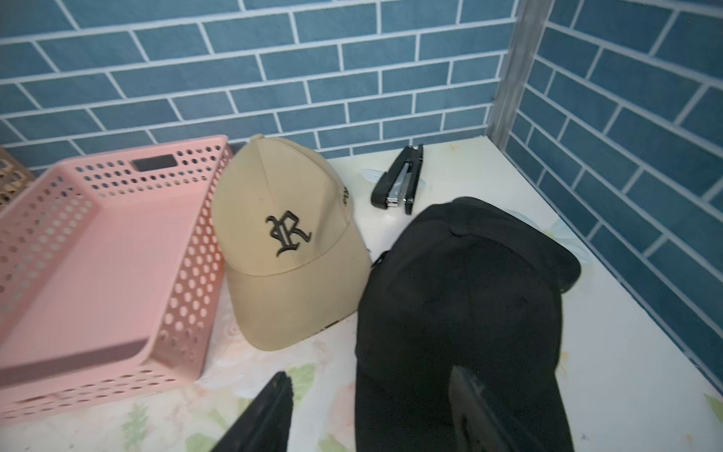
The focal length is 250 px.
What's the depth to the beige cap seen at (x=285, y=234)?
A. 29 centimetres
B. 138 centimetres
C. 63 centimetres
D. 13 centimetres
A
Give me the direct distance from the spot at pixel (x=539, y=164) to the beige cap seen at (x=285, y=234).
A. 22 centimetres
B. 92 centimetres
C. 45 centimetres
D. 11 centimetres
C
depth of the spot at pixel (x=249, y=105)
A. 44 centimetres
B. 74 centimetres
A
